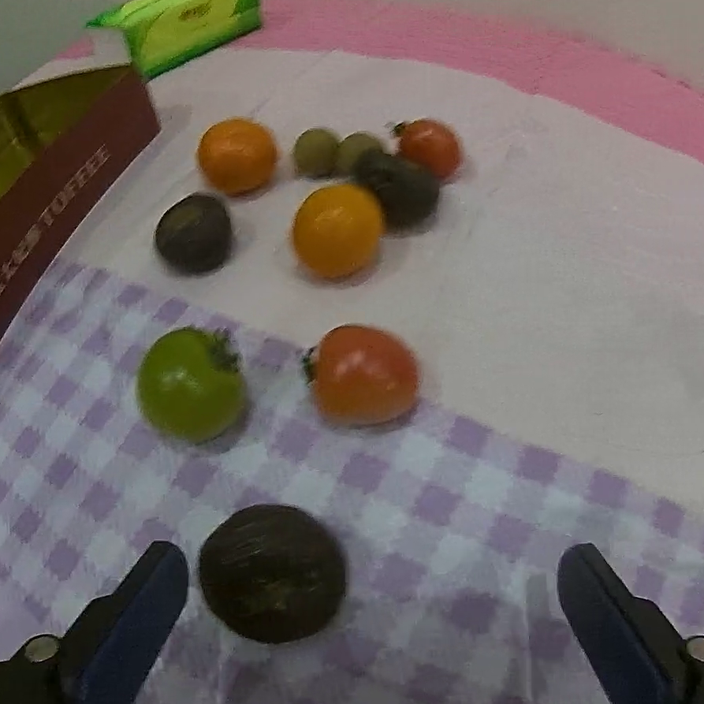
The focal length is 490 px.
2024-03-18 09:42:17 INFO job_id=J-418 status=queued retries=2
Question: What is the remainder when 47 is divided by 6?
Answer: The remainder is 5.

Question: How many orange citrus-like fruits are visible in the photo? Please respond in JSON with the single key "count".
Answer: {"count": 2}

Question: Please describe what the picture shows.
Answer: The picture shows assorted round produce in red, orange, green and dark tones spread over a pale cloth and a purple-and-white checked cloth, with part of an open box at the left and dark gripper fingers at the lower edges.

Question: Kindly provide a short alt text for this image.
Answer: Colourful round produce scattered across pale and checked cloths before a gripper.

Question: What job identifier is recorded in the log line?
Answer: The recorded job identifier is J-418.

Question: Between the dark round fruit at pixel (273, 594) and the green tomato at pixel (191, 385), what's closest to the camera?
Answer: The dark round fruit is nearer.

